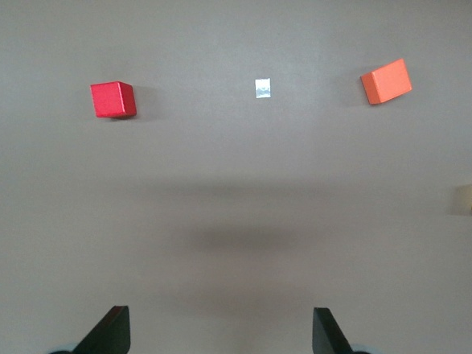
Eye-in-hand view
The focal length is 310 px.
**Question:** Suppose I mirror this picture across its vertical axis. Would the red block located at 113,96 then appear on the right or left?
**Answer:** Right.

**Question:** Which side of the image centre has room free of the orange cube located at 385,84, right or left?
**Answer:** Left.

**Question:** For the red block located at 113,96 to have a smaller x coordinate than the orange cube located at 385,84, which way must the x-axis increase across the image: left or right?
**Answer:** Right.

